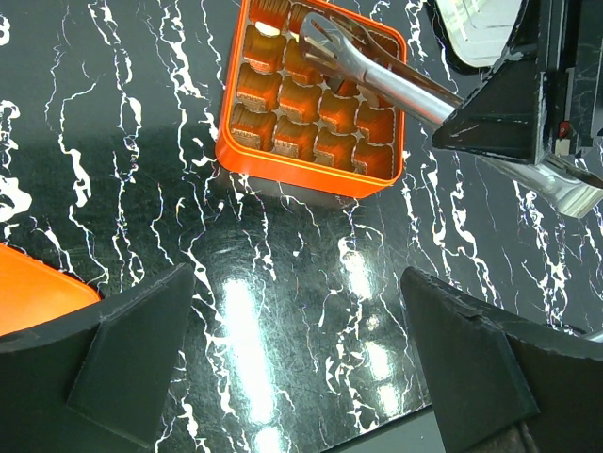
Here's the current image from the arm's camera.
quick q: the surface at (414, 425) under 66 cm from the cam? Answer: yes
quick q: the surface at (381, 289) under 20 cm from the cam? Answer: no
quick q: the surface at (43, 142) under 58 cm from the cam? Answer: yes
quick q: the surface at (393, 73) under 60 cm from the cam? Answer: yes
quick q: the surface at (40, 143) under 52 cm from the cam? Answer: yes
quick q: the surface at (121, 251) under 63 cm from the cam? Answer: yes
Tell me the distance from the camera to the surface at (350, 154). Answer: The surface at (350, 154) sits about 39.2 cm away.
